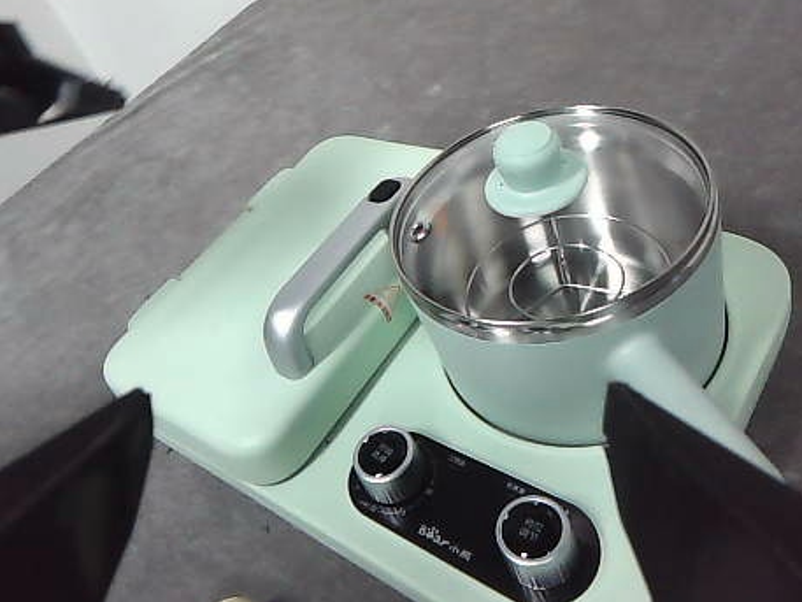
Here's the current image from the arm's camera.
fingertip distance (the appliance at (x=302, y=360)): 314 mm
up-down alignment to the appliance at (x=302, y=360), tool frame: down: 154 mm
